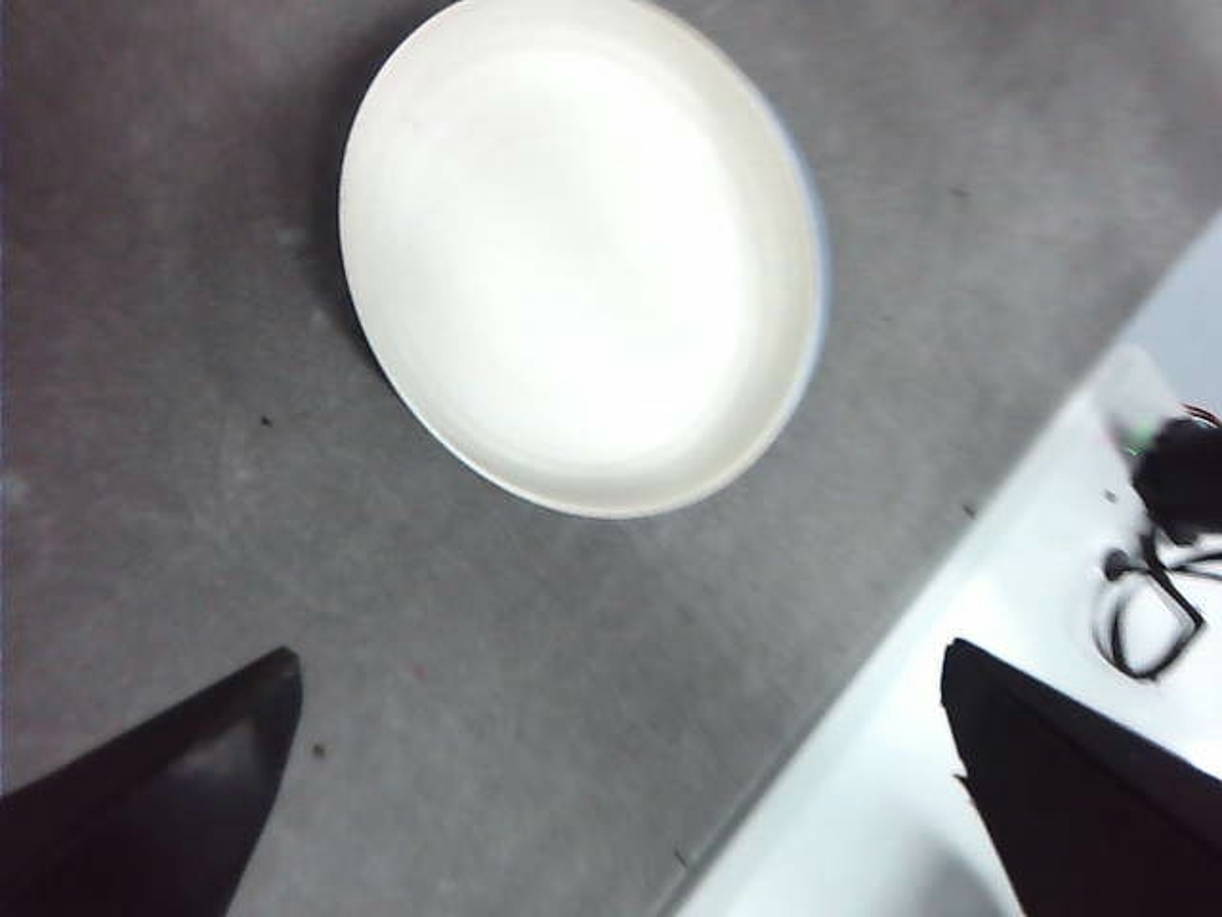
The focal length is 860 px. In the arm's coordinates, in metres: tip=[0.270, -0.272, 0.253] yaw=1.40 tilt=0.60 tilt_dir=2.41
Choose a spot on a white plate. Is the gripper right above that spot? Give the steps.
White plate: pixel (583, 237)
Going straight down, the gripper lands at: (429, 618)
Error right in the picture: about 0.058 m
Error up in the picture: about 0.156 m
Picture right, in the arm's axes = (cos(yaw), sin(yaw)) = (cos(1.40), sin(1.40)) = (0.170, 0.985)
Picture up, in the arm's axes = (-sin(yaw), cos(yaw)) = (-0.985, 0.170)
Move = error right * picture right + error up * picture up = 0.058 * (0.170, 0.985) + 0.156 * (-0.985, 0.170) = (-0.144, 0.084) m
Goal = tip + move = (0.270, -0.272) + (-0.144, 0.084) = (0.126, -0.188) m
Length of the move = sqrt((-0.144)^2 + 0.084^2) = 0.167 m
Lined up (within 0.02 m)? 0.167 >= 0.02, so no
